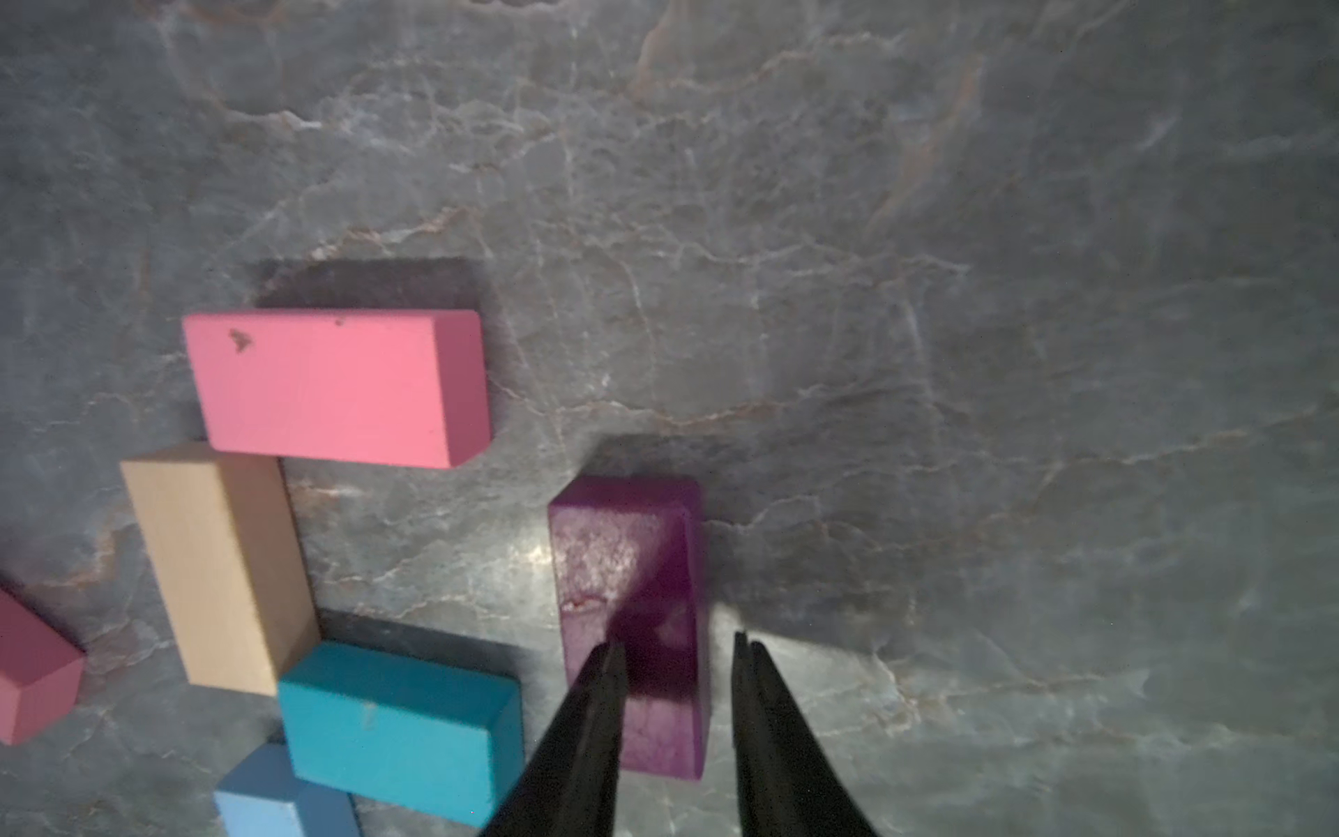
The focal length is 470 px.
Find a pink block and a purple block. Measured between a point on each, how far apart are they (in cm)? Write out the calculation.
Pink block: at (318, 385), depth ≈ 9.5 cm
Purple block: at (625, 527), depth ≈ 8.8 cm
Difference in the image plane ≈ 6.8 cm
Depth difference = 9.5 - 8.8 = 0.7 cm
Distance = √(difference in the image plane² + depth difference²) = √(6.8² + 0.7²) = 6.8 cm
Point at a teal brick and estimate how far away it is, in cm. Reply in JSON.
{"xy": [402, 730], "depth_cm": 11.4}
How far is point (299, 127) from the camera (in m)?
0.10
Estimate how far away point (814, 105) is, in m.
0.08
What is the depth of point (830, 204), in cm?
8.4
